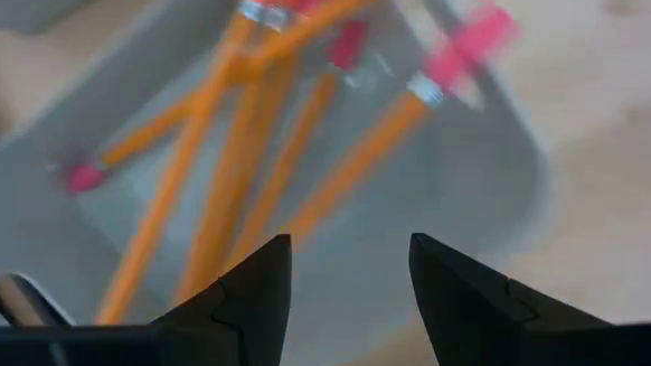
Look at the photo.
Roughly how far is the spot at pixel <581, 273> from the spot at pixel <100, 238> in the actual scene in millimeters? 269
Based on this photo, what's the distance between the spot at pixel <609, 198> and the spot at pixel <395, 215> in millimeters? 115
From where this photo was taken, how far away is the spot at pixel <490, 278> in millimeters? 76
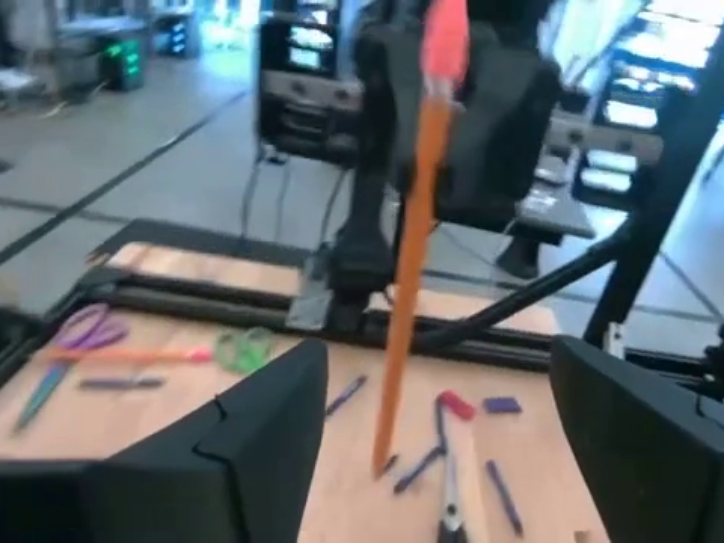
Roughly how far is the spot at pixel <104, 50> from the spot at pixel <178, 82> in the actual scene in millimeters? 811
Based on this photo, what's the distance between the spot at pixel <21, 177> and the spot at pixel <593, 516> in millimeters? 3459
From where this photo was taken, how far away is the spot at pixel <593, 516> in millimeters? 507
